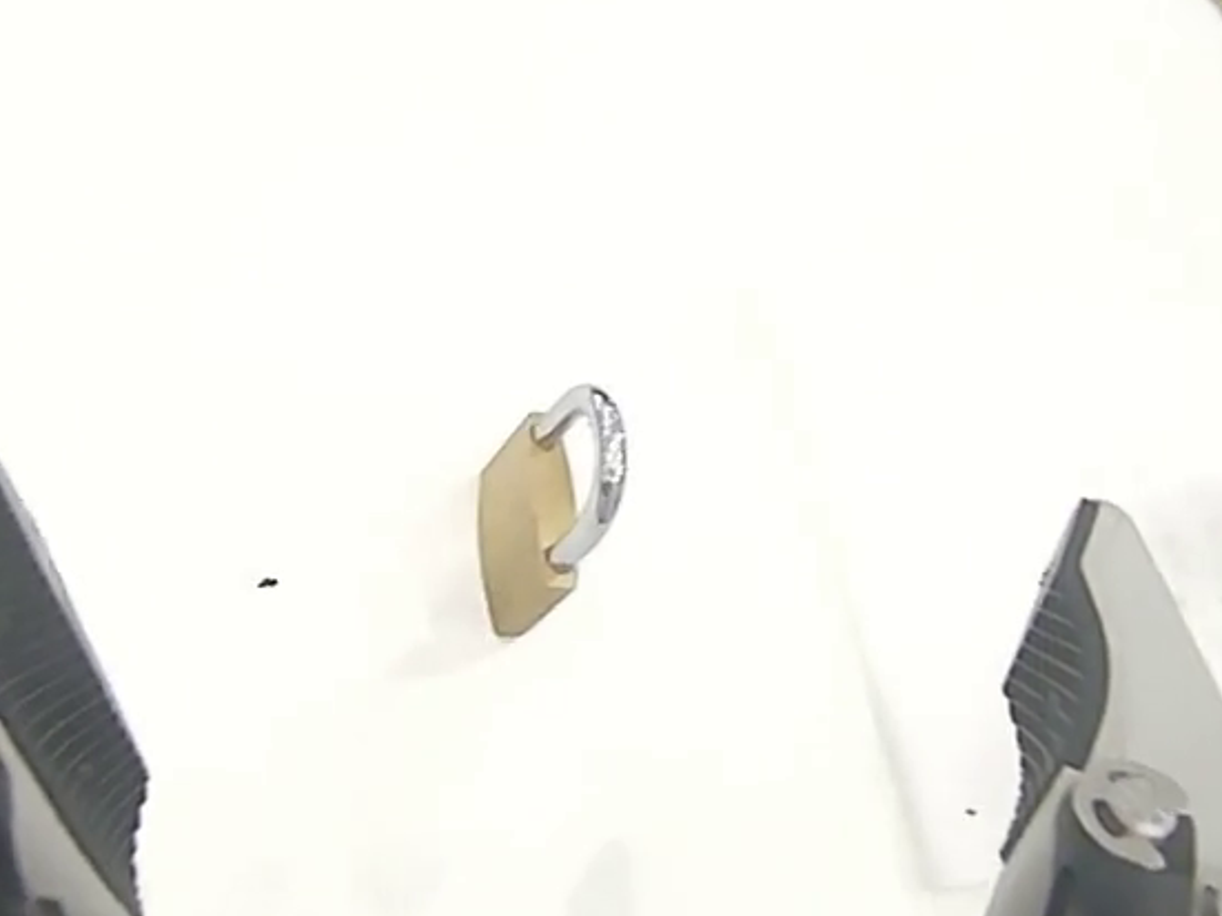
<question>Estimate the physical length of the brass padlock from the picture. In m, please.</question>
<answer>0.057 metres.</answer>
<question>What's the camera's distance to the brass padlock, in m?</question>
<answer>0.241 metres.</answer>
